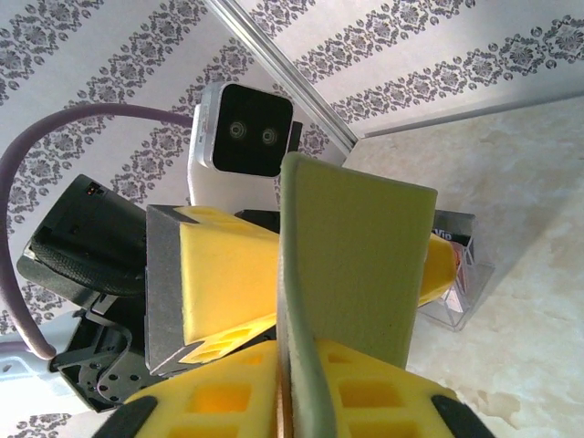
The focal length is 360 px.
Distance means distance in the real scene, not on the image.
<question>Can you measure the spot at pixel (255,202) to the spot at pixel (99,396)?</question>
<answer>Looks like 7.3 in.</answer>
<question>Can you measure the spot at pixel (96,77) to the spot at pixel (506,42)?</question>
<answer>Looks like 27.1 in.</answer>
<question>Can you measure the spot at pixel (100,192) to the spot at pixel (172,400)?</question>
<answer>Looks like 7.6 in.</answer>
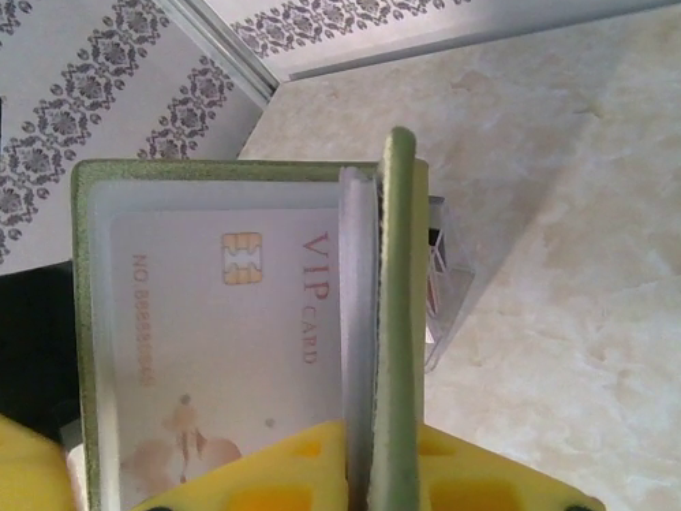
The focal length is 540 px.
<question>Can you measure the spot at pixel (384,30) to the spot at pixel (128,6)?</question>
<answer>Looks like 14.0 in.</answer>
<question>Can you measure the spot at pixel (14,25) to the spot at pixel (269,23)?</question>
<answer>Looks like 12.5 in.</answer>
<question>Can you measure the spot at pixel (579,357) to the spot at pixel (550,197)?</question>
<answer>Looks like 5.5 in.</answer>
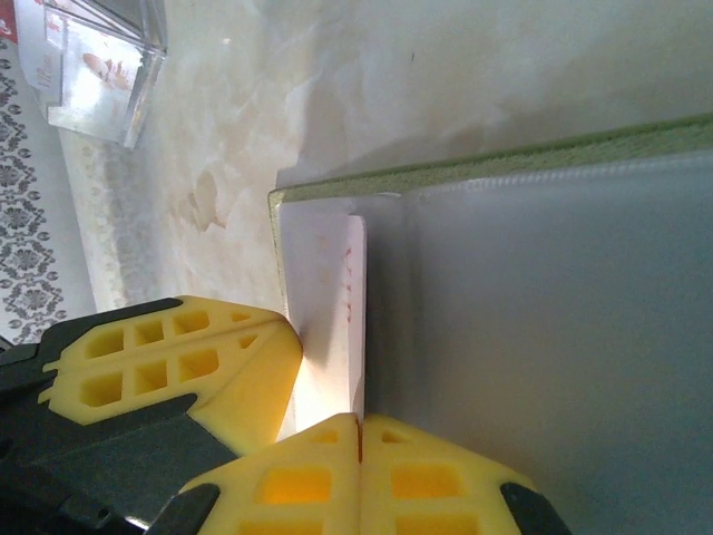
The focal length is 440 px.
<question>Can you measure the spot at pixel (27,391) to the spot at pixel (240,352)?</question>
<answer>Looks like 2.1 in.</answer>
<question>Can you measure the spot at pixel (574,125) to the spot at pixel (690,504)?</question>
<answer>Looks like 2.4 in.</answer>
<question>Can you measure the spot at pixel (301,383) to the spot at pixel (619,363)?</question>
<answer>Looks like 4.4 in.</answer>
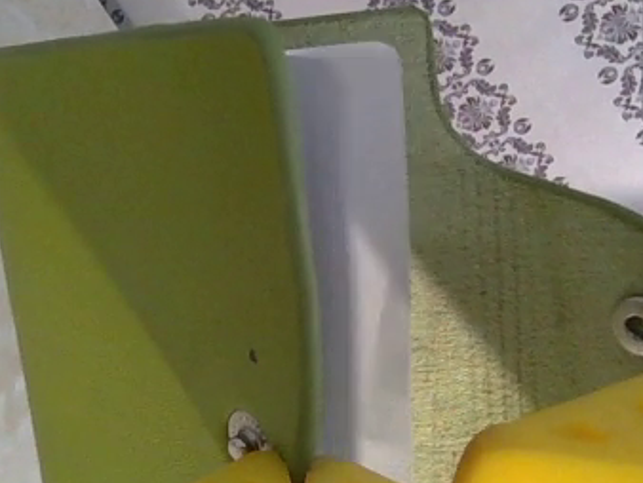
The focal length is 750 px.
<question>Can you measure the spot at pixel (448,423) to the spot at pixel (543,37)?</question>
<answer>Looks like 20.7 in.</answer>
<question>Can you measure the spot at pixel (512,358) to the spot at pixel (139,297)?</question>
<answer>Looks like 3.2 in.</answer>
<question>Can you measure the spot at pixel (442,25) to the spot at pixel (546,482)?</question>
<answer>Looks like 23.3 in.</answer>
